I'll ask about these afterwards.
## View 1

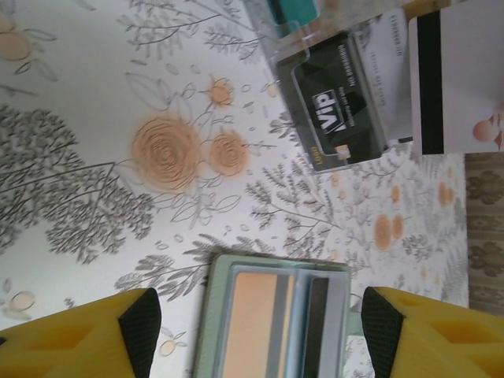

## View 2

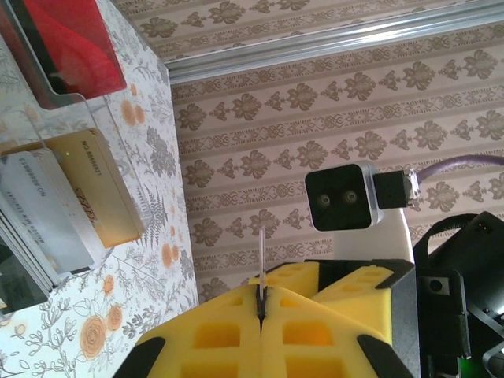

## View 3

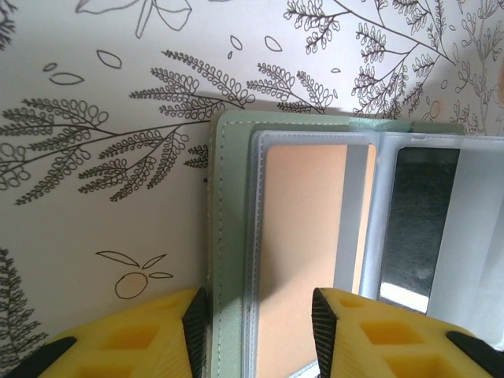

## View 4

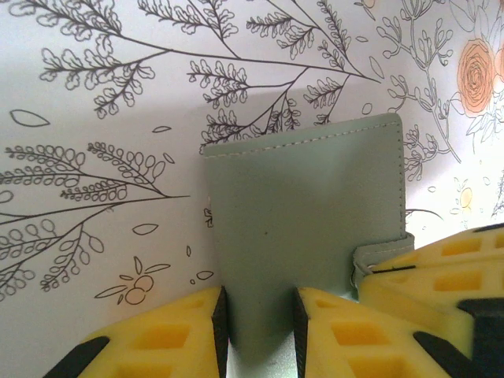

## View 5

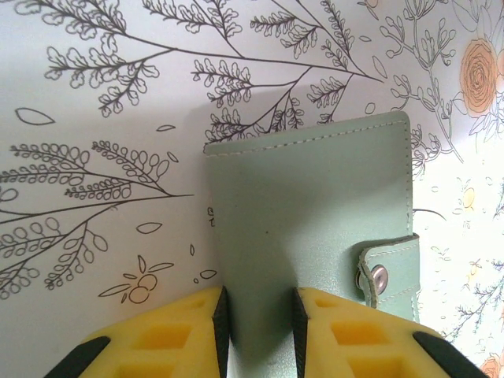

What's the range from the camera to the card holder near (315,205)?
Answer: The card holder near (315,205) sits about 8.9 centimetres away.
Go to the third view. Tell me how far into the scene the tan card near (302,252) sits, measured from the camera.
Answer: Around 10.6 centimetres.
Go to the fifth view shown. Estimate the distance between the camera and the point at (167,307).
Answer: I'd estimate 7.7 centimetres.
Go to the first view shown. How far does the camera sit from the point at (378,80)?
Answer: Maybe 20.7 centimetres.
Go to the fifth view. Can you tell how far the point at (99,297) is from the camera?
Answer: I'd say 7.9 centimetres.
